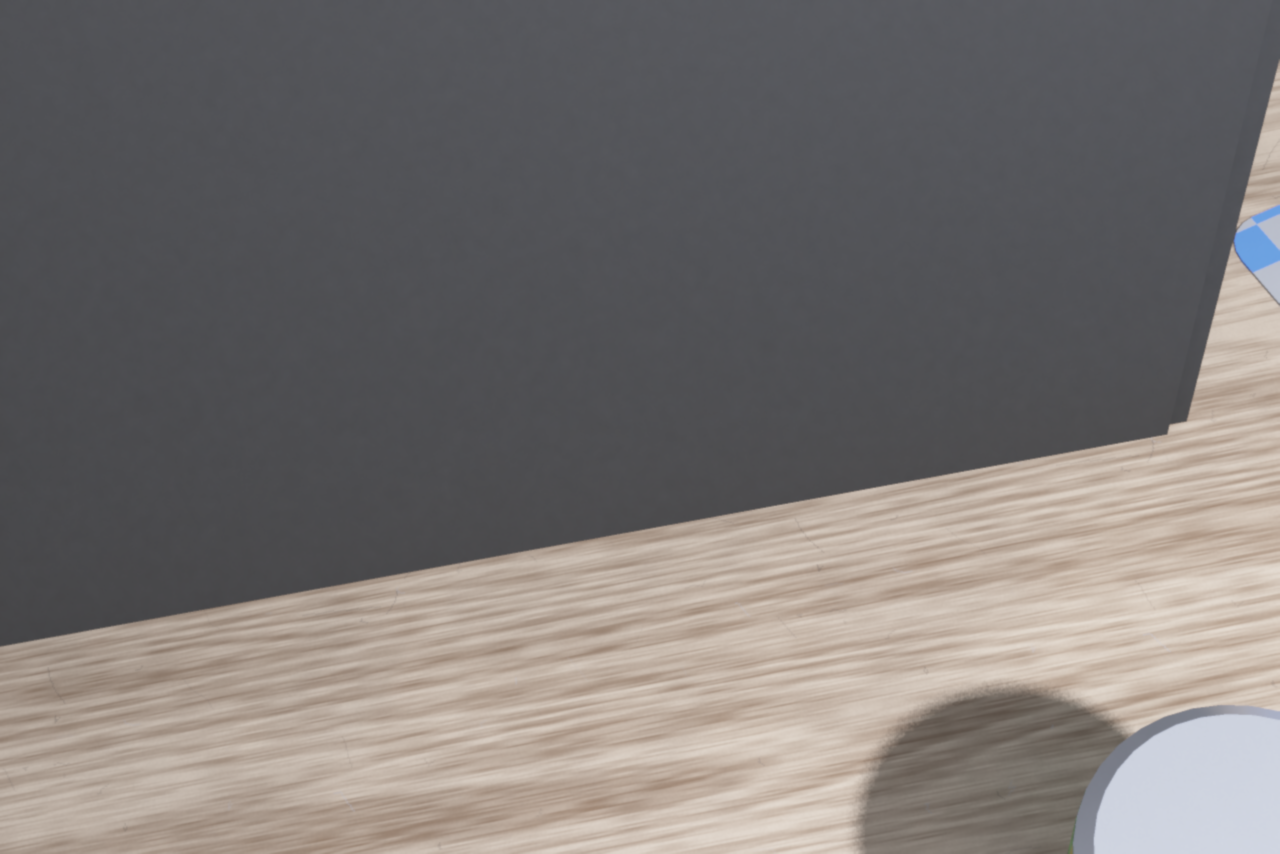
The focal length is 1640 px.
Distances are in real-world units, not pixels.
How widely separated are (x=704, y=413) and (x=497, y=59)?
0.155 m

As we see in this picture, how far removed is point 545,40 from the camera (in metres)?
0.359

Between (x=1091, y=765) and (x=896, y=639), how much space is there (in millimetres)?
68

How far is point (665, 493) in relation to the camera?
520 mm

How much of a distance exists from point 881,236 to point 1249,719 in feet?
0.493

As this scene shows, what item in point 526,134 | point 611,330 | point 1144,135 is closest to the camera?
point 526,134

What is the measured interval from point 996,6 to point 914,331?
4.67 inches

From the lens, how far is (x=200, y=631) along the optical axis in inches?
21.21

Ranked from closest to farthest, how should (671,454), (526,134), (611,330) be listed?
1. (526,134)
2. (611,330)
3. (671,454)

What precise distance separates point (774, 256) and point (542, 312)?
6.3 centimetres

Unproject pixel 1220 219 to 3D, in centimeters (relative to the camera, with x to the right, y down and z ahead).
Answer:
(15.8, -5.6, 44.7)

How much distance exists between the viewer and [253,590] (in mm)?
537

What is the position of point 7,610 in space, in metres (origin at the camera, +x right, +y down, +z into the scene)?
(-0.203, 0.059, 0.527)

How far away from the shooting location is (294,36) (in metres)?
0.349

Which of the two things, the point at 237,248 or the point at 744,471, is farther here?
the point at 744,471

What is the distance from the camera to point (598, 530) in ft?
1.751

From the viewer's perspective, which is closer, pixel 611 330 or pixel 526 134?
pixel 526 134

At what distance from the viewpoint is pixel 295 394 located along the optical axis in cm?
45.3

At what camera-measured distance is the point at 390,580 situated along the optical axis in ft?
1.770

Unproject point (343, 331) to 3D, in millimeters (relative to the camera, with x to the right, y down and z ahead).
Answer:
(-78, -25, 433)

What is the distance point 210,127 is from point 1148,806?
25.4 cm

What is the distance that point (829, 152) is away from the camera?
15.74 inches

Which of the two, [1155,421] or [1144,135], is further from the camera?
[1155,421]
